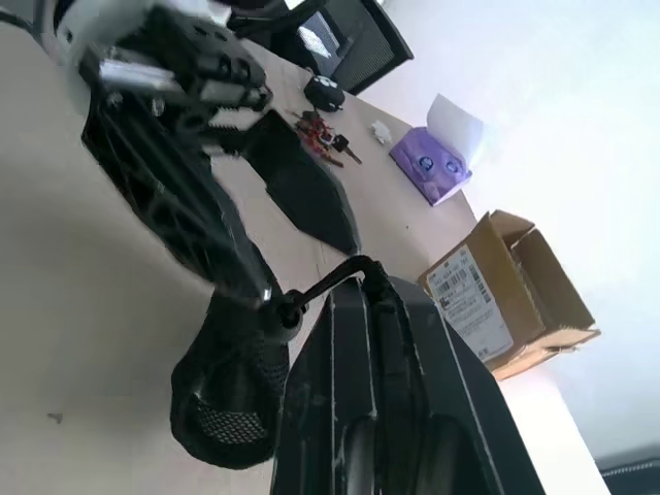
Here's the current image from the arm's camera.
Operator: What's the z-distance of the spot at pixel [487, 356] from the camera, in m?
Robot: 0.391 m
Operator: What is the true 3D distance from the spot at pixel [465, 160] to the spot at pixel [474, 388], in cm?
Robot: 60.7 cm
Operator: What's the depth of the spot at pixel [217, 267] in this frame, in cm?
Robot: 11.1 cm
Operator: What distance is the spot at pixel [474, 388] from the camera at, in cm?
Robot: 6.1 cm
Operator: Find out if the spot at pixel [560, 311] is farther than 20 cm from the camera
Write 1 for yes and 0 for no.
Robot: 1
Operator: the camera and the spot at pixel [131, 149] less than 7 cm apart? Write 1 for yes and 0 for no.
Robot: 0
